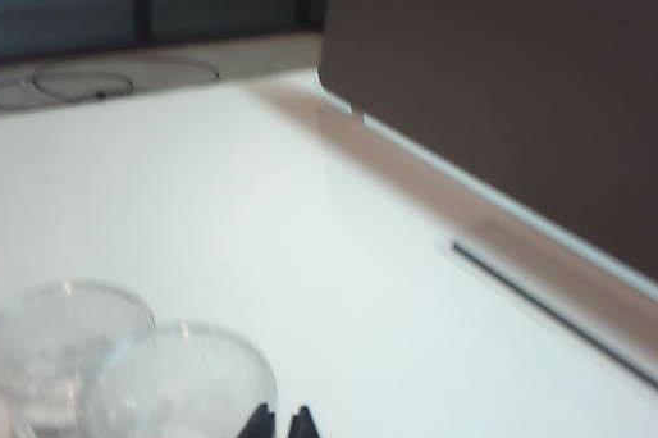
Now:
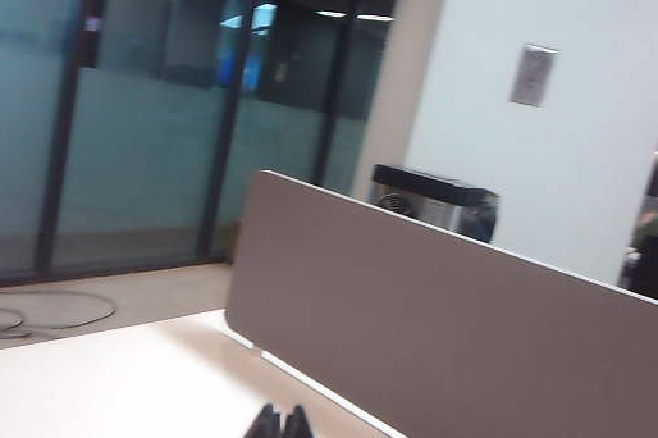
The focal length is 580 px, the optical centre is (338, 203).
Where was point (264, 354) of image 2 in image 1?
[367, 122]
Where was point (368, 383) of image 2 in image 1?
[490, 153]
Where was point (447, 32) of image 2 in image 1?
out of view
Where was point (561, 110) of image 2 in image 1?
out of view
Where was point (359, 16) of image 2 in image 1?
out of view
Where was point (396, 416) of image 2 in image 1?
[523, 192]
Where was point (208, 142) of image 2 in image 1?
out of view
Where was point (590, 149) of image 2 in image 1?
out of view
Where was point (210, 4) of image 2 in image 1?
out of view
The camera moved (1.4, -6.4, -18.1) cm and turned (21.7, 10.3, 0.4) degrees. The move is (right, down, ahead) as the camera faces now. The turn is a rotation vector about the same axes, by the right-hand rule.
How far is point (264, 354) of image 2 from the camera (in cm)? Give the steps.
Same point in image 1: (367, 122)
Lens distortion: small
With the camera's turn undone = (367, 122) rotated by (-21.7, -10.3, -0.4) degrees = (261, 346)
Disparity in y = 346 - 354 = -8 px, too small to triangulate
Depth ≈ 111.9 cm
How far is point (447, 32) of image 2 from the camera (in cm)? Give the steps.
Same point in image 1: out of view, so can't triangulate
Depth ≈ 201.7 cm
